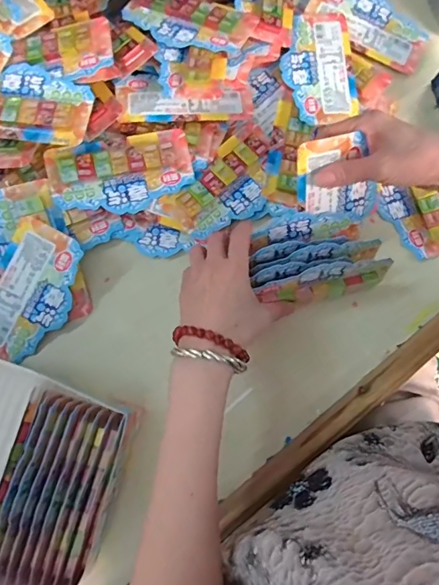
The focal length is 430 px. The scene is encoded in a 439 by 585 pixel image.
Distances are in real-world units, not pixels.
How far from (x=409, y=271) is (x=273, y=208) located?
16.1cm

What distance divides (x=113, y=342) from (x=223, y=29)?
35.1 cm

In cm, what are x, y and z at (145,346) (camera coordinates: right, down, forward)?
(-7.7, 5.6, 45.0)

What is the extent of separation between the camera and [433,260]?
45.8 cm

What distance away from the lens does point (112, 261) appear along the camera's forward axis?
0.460 m

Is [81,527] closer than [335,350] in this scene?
Yes

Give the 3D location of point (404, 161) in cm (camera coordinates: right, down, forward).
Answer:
(14.9, -10.6, 33.8)

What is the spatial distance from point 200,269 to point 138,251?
10.6cm

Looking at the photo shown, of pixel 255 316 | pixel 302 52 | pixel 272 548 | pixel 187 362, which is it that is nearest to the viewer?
pixel 272 548

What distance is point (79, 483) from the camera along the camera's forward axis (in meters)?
0.369

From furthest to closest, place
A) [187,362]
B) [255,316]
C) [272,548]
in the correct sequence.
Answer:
1. [255,316]
2. [187,362]
3. [272,548]

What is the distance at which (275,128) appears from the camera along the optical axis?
0.472m

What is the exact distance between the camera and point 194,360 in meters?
0.332

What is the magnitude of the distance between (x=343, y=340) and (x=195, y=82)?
1.004 ft

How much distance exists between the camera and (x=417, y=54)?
491 mm

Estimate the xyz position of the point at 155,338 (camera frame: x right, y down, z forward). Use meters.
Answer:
(-0.067, 0.048, 0.454)

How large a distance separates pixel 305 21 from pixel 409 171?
26.4 centimetres

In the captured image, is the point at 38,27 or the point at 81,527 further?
the point at 38,27

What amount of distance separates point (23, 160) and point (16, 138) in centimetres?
2.1

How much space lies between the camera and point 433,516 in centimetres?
25.2

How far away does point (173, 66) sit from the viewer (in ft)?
1.448

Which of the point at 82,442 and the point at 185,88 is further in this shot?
the point at 185,88

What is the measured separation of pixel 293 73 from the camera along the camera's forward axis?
0.472 meters
